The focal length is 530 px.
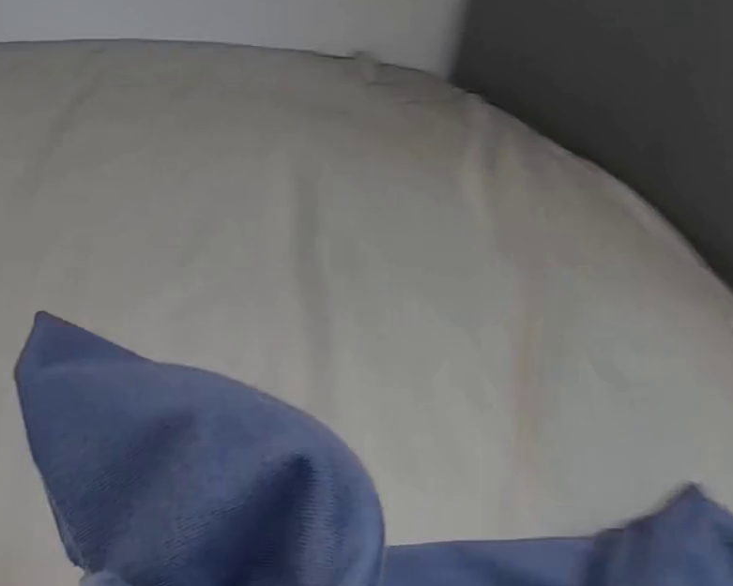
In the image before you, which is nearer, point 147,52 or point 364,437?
point 364,437

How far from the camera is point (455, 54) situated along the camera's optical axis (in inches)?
55.82

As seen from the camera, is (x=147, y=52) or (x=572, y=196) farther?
(x=147, y=52)

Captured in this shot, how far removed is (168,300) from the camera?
1.193 ft

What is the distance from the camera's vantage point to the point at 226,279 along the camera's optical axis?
0.401 metres

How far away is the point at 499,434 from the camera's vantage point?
1.137ft

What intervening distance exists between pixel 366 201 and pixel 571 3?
81.6cm

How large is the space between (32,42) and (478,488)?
1292mm

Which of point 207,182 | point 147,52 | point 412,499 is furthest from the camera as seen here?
point 147,52

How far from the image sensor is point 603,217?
2.631ft

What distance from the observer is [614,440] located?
0.381m

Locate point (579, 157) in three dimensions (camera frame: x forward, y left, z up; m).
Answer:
(1.058, -0.446, 0.285)

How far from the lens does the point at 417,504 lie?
281 millimetres

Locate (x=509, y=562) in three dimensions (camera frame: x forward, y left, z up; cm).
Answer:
(23.7, -7.6, -12.6)

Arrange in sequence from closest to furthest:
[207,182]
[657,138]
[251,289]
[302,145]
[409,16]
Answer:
[251,289]
[207,182]
[302,145]
[657,138]
[409,16]

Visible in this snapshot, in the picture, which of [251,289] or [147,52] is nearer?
[251,289]

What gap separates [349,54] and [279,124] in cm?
74.6

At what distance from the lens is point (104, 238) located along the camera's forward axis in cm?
40.9

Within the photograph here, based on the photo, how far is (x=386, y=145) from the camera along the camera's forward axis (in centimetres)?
76.5

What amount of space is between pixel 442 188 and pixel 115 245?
0.413 m

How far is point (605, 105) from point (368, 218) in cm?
71.3

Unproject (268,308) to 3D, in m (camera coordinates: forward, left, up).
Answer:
(0.385, 0.070, -0.011)

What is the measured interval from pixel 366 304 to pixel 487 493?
0.178m
